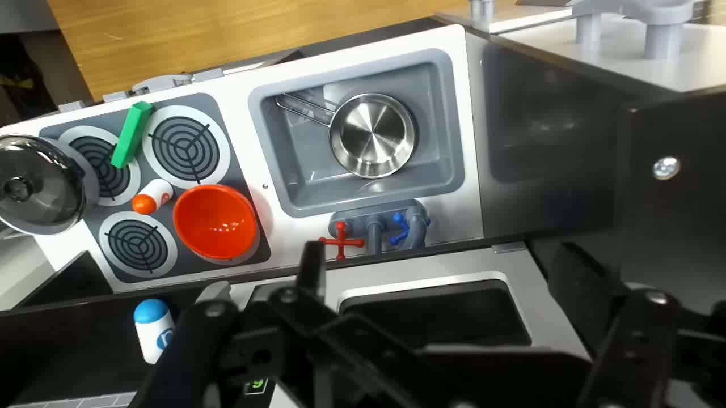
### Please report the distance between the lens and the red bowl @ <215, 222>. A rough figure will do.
58 cm.

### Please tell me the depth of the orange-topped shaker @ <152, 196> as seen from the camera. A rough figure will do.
54 cm.

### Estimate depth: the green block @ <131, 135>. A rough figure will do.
52 cm.

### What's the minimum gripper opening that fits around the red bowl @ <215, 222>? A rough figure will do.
11 cm.

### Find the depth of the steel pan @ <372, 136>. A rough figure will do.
58 cm.

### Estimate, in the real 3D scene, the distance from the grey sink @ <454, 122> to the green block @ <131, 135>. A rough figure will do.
41 cm.

